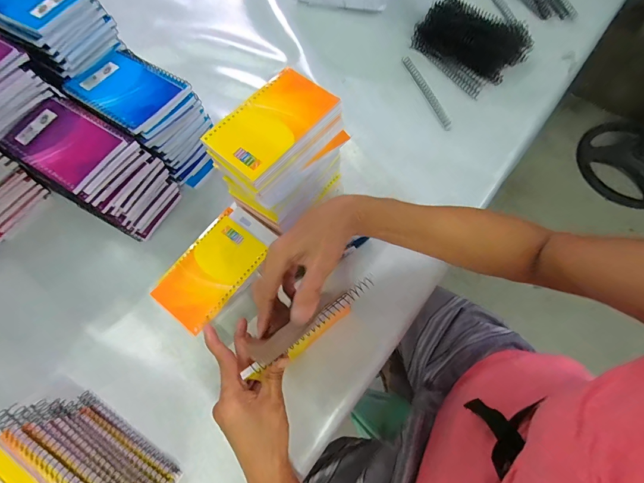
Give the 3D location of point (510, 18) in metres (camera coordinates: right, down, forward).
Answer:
(0.324, -0.382, 0.577)

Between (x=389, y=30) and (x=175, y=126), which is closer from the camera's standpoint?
(x=175, y=126)

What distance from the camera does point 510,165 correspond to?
0.48 meters

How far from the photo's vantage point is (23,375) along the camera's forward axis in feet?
1.34

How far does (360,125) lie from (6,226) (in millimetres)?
528

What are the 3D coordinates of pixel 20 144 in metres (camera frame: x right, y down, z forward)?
(-0.352, -0.113, 0.409)

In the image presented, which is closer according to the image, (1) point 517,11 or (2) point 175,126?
(2) point 175,126

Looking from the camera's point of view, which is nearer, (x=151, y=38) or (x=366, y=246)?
(x=366, y=246)

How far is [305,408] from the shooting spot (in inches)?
14.20

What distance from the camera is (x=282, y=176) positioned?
1.174 feet

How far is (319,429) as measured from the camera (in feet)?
1.18

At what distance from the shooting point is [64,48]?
42.5 cm

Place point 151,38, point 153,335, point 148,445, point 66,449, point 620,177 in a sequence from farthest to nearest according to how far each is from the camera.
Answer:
point 620,177 → point 151,38 → point 153,335 → point 148,445 → point 66,449

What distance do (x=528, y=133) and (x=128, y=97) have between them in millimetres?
555

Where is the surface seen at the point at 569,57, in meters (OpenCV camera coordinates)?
(0.401, -0.295, 0.537)

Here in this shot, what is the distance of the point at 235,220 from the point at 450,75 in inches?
16.49

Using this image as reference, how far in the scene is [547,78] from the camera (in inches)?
20.87

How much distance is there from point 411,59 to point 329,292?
0.42m

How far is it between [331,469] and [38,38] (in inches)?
27.66

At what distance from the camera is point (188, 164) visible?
19.34 inches

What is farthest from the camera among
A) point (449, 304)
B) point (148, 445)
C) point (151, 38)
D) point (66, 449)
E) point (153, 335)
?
point (151, 38)

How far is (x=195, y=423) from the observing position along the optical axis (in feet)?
1.22

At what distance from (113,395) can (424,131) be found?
536 mm
